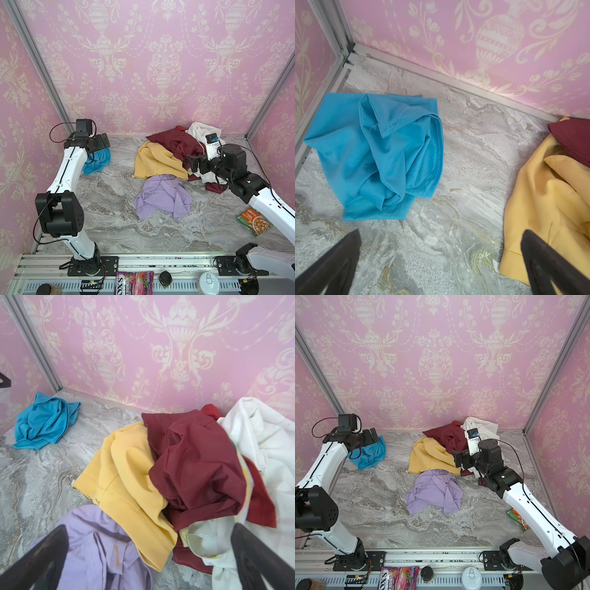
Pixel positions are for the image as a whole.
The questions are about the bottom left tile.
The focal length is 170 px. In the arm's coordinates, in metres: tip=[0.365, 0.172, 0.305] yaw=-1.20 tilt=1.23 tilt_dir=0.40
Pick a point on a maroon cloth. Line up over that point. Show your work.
Maroon cloth: pixel (197, 468)
Where the gripper would land: (158, 584)
Gap right in the image: about 0.073 m
Gap up in the image: about 0.123 m
Image right, in the arm's axes = (cos(yaw), sin(yaw)) = (cos(-1.20), sin(-1.20)) = (0.362, -0.932)
Image up, in the arm's axes = (-sin(yaw), cos(yaw)) = (0.932, 0.362)
Move = gap right * image right + gap up * image up = 0.073 * (0.362, -0.932) + 0.123 * (0.932, 0.362) = (0.141, -0.024) m
Goal = tip + move = (0.365, 0.172) + (0.141, -0.024) = (0.506, 0.148) m
Distance to move = sqrt(0.141^2 + (-0.024)^2) = 0.143 m
Lined up to begin with (within 0.02 m)? 0.143 >= 0.02, so no
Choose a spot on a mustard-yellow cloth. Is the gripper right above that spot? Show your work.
Mustard-yellow cloth: pixel (123, 479)
Where the gripper would land: (158, 584)
Gap right in the image: about -0.058 m
Gap up in the image: about 0.142 m
Image right, in the arm's axes = (cos(yaw), sin(yaw)) = (cos(-1.20), sin(-1.20)) = (0.362, -0.932)
Image up, in the arm's axes = (-sin(yaw), cos(yaw)) = (0.932, 0.362)
Move = gap right * image right + gap up * image up = -0.058 * (0.362, -0.932) + 0.142 * (0.932, 0.362) = (0.111, 0.105) m
Goal = tip + move = (0.365, 0.172) + (0.111, 0.105) = (0.476, 0.277) m
Distance to move = sqrt(0.111^2 + 0.105^2) = 0.153 m
Lined up (within 0.02 m)? 0.153 >= 0.02, so no
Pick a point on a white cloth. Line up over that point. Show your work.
White cloth: pixel (294, 486)
Where the gripper would land: (158, 584)
Gap right in the image: about 0.250 m
Gap up in the image: about 0.113 m
Image right, in the arm's axes = (cos(yaw), sin(yaw)) = (cos(-1.20), sin(-1.20)) = (0.362, -0.932)
Image up, in the arm's axes = (-sin(yaw), cos(yaw)) = (0.932, 0.362)
Move = gap right * image right + gap up * image up = 0.250 * (0.362, -0.932) + 0.113 * (0.932, 0.362) = (0.196, -0.192) m
Goal = tip + move = (0.365, 0.172) + (0.196, -0.192) = (0.561, -0.020) m
Distance to move = sqrt(0.196^2 + (-0.192)^2) = 0.274 m
Lined up to begin with (within 0.02 m)? 0.274 >= 0.02, so no
